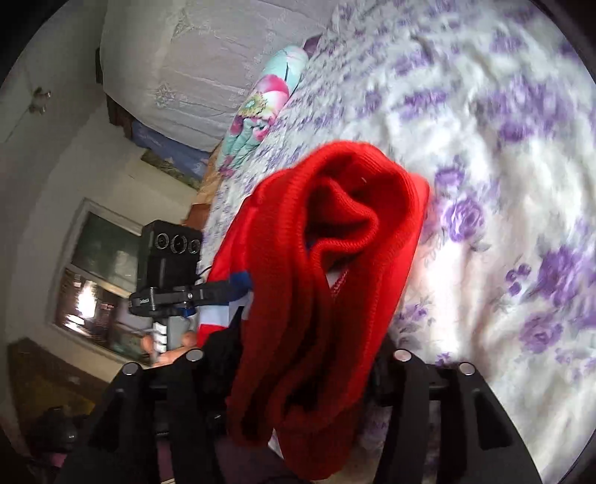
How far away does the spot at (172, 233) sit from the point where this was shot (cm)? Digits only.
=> 24.1
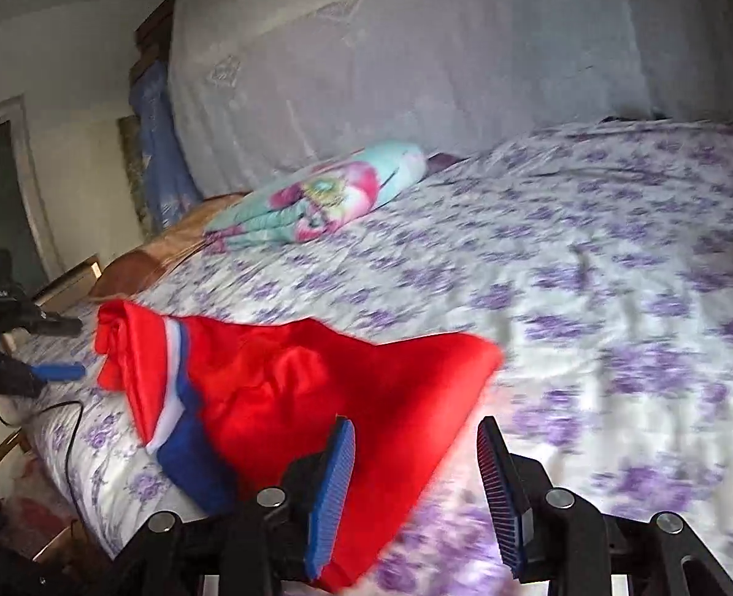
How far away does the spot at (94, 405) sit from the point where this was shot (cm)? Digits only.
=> 34.8
